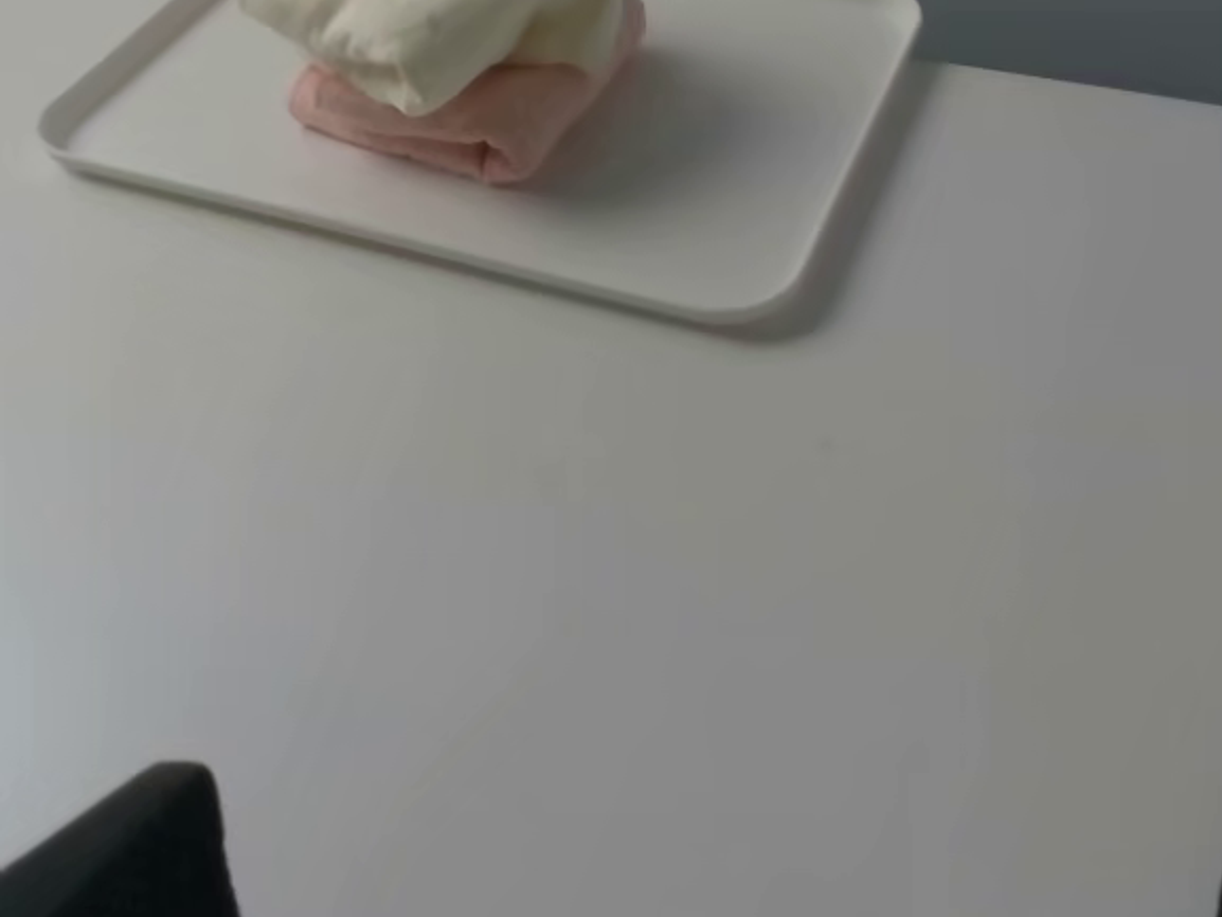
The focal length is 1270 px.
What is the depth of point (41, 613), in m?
0.445
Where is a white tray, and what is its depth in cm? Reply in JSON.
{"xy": [685, 204], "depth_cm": 57.5}
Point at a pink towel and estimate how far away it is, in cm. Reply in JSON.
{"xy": [500, 128], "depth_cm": 56.7}
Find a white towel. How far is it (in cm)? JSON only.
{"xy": [407, 28], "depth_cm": 52.7}
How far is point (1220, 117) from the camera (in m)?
0.601
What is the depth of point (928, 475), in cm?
47.2
